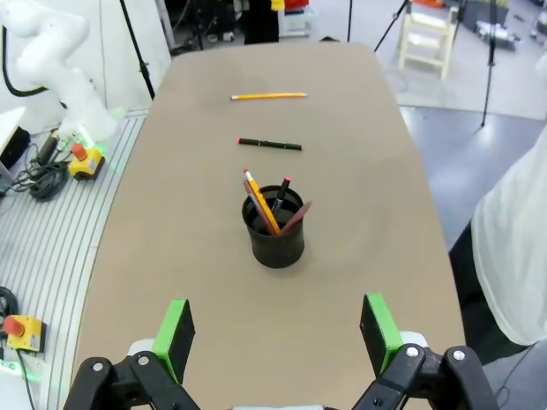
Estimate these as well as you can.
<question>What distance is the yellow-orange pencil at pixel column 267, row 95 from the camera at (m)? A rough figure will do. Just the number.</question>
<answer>0.73</answer>
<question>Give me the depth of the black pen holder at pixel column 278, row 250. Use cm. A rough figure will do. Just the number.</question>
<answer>43</answer>
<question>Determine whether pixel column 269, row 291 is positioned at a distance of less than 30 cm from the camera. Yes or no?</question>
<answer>No.</answer>
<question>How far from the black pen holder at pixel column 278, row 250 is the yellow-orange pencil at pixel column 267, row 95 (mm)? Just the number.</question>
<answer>436</answer>
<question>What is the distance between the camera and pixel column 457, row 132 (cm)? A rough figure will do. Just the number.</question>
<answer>197</answer>
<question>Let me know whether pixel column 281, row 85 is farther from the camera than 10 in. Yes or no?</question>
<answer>Yes.</answer>
